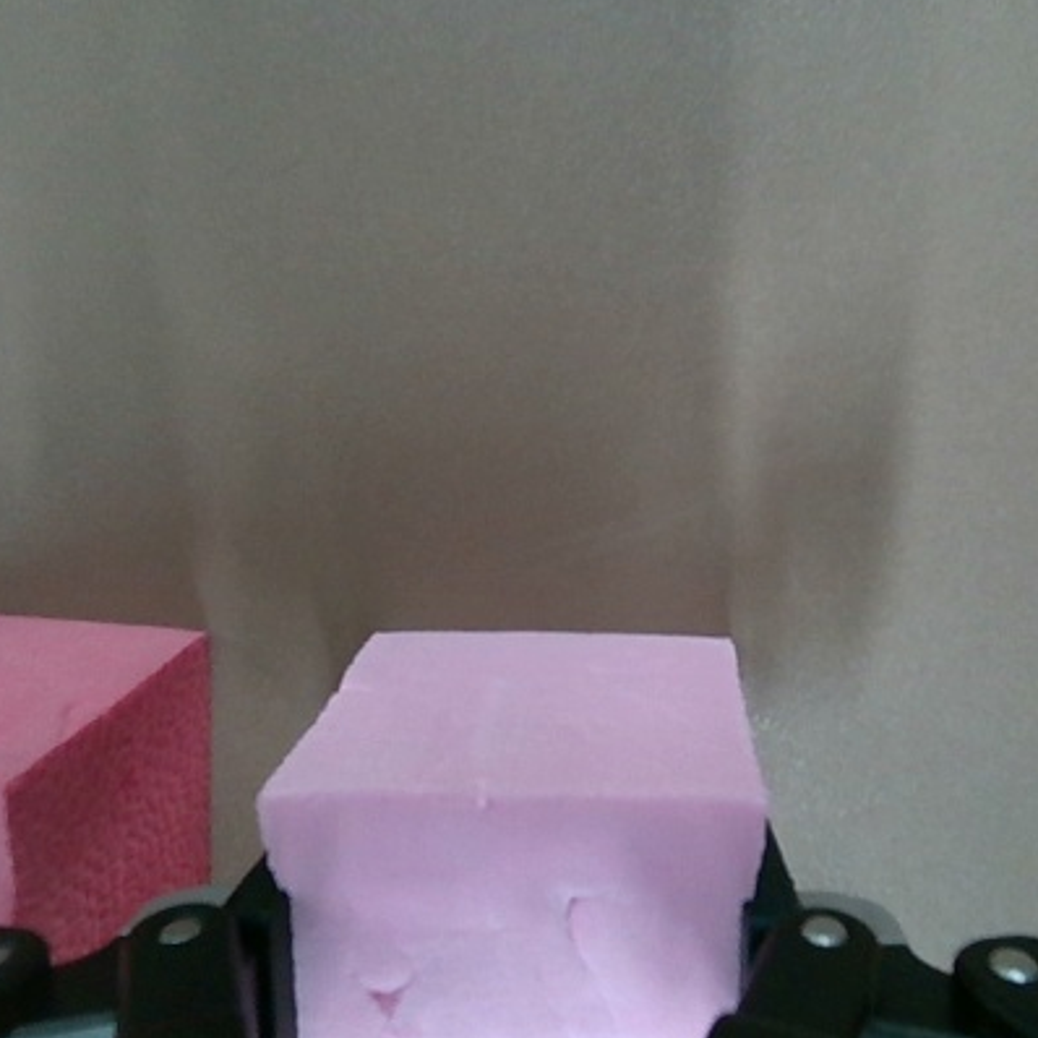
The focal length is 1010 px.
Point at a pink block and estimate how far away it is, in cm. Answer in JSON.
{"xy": [512, 825], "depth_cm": 11.8}
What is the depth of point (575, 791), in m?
0.12
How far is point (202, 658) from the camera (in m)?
0.18
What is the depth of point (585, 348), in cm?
16.6
